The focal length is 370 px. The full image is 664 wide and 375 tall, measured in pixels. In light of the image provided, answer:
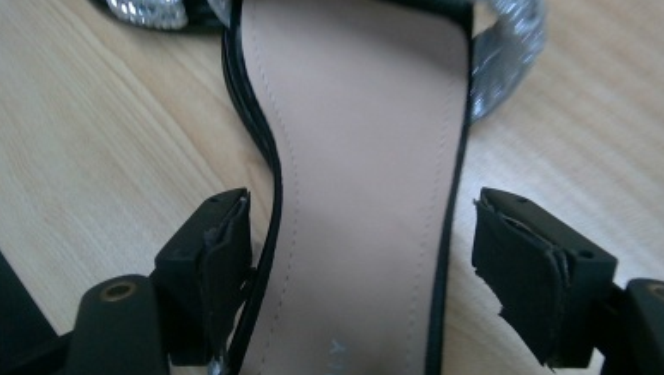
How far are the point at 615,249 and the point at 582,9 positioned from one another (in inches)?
3.45

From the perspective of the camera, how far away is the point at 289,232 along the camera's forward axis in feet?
0.35

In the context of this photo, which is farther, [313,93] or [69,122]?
[69,122]

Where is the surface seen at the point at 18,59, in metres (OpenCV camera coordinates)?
(-0.141, -0.058, 0.166)

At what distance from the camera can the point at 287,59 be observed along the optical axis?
0.419 feet

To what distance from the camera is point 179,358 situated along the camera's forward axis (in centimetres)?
6.9

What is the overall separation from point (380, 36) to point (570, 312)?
0.336 feet

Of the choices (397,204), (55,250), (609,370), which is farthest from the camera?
(55,250)

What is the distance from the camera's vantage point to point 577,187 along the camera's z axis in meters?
0.13

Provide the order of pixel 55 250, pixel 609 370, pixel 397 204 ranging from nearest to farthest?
pixel 609 370
pixel 397 204
pixel 55 250

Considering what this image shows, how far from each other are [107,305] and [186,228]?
0.068ft

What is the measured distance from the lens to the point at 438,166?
0.12m

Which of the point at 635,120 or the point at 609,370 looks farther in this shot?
the point at 635,120

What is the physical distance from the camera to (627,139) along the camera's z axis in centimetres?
12.8

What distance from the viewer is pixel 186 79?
15.4cm

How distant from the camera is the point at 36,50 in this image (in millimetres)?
166

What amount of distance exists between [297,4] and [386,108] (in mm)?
48

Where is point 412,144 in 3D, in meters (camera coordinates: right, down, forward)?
(0.027, -0.014, 0.125)

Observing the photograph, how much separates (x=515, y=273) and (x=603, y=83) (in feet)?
0.31

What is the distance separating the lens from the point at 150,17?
0.457ft

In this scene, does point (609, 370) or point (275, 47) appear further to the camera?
point (275, 47)

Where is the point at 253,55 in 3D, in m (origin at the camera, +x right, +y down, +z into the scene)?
(-0.027, -0.045, 0.127)
